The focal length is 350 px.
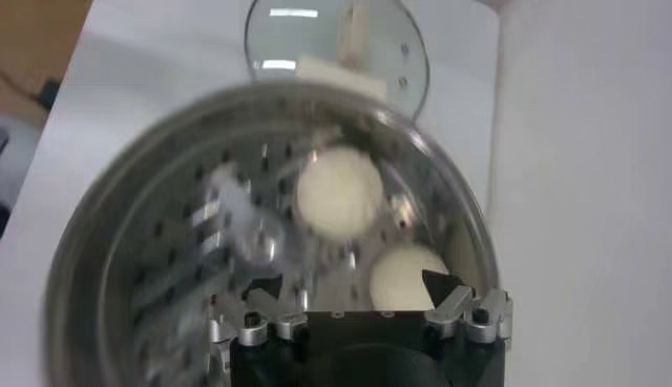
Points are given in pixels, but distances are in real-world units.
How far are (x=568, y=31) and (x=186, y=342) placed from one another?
2.032ft

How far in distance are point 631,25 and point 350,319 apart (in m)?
0.51

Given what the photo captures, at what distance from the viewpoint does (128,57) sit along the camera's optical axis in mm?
429

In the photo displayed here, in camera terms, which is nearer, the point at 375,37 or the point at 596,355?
the point at 596,355

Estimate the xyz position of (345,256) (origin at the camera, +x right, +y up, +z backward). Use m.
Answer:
(0.006, -0.050, -0.308)

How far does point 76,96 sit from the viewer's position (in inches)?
15.96

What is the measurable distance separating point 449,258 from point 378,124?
5.16 inches

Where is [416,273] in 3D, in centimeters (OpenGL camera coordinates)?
(6.6, -6.2, -29.2)

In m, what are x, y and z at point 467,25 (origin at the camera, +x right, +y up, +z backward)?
(0.224, 0.302, -0.597)

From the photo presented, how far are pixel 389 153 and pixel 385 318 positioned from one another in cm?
16.9

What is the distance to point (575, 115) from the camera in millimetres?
458

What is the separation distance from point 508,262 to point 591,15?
14.14 inches

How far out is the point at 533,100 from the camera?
0.53 meters

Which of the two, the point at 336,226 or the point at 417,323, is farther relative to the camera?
the point at 336,226

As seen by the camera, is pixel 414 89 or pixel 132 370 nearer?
pixel 132 370

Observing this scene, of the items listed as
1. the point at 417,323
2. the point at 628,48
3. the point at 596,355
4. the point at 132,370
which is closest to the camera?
the point at 417,323

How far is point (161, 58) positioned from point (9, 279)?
299 millimetres

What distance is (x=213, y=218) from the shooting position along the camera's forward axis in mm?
283

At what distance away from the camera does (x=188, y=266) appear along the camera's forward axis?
27.1 cm

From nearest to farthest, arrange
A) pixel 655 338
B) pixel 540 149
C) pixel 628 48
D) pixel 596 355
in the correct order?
pixel 655 338, pixel 596 355, pixel 628 48, pixel 540 149

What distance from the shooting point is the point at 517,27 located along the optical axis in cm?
59.8

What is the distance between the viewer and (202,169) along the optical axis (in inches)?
11.24

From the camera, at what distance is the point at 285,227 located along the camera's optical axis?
29.9cm
